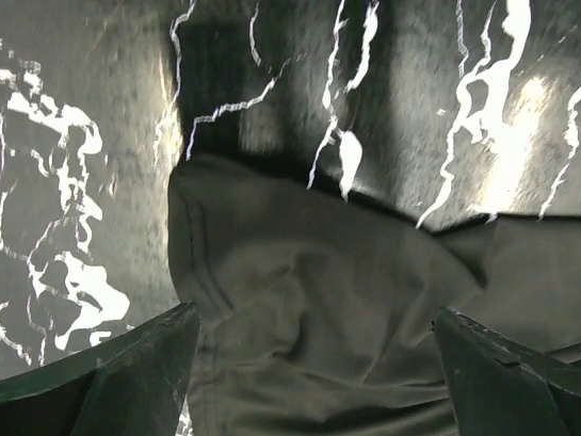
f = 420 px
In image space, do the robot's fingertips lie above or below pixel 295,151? below
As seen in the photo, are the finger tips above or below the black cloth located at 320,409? above
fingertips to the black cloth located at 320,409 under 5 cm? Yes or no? no
